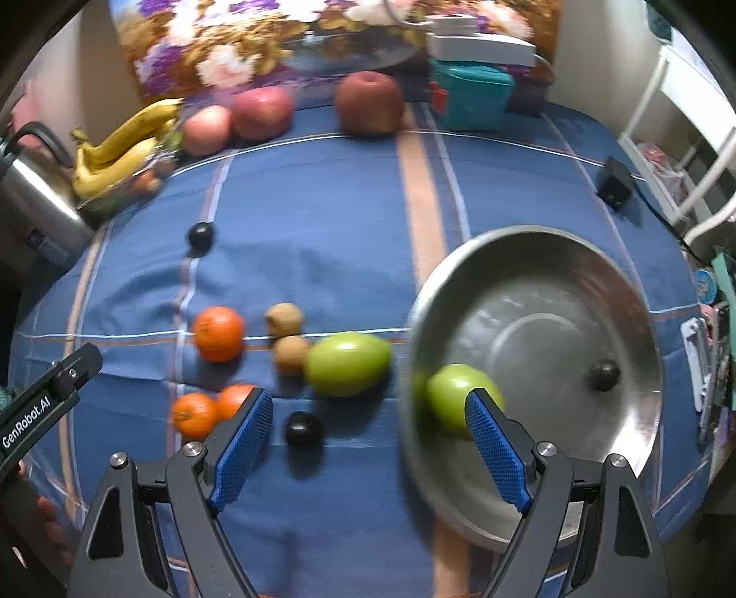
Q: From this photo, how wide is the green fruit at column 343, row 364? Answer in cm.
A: About 5.0cm.
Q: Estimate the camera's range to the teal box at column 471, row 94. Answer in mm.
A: About 217mm.
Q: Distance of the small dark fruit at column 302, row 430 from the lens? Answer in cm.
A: About 15.7cm.
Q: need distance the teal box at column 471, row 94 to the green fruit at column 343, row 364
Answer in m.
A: About 0.298m.
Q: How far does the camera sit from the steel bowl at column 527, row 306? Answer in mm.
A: About 195mm.
